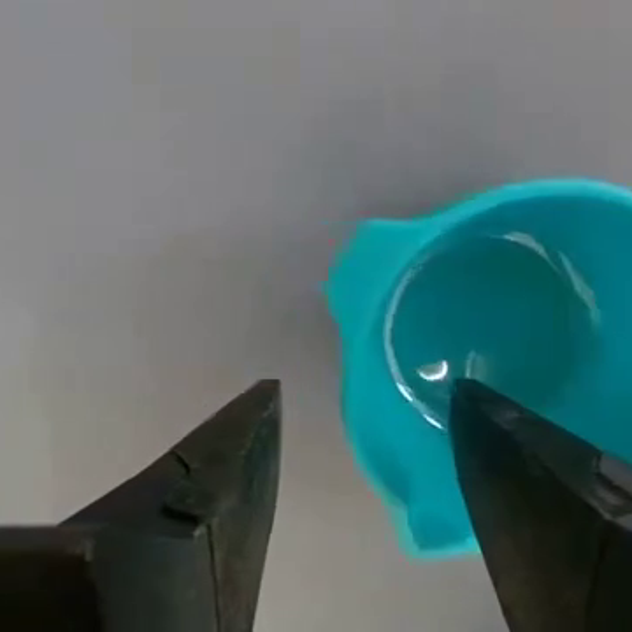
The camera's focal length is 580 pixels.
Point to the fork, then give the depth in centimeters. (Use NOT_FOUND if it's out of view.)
NOT_FOUND

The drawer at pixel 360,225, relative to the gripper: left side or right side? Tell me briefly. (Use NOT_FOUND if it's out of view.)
NOT_FOUND

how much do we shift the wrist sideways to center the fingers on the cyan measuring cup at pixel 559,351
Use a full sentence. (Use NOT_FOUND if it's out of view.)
The side-to-side move that centers the gripper on the cyan measuring cup at pixel 559,351 is 4.7 centimeters to the right.

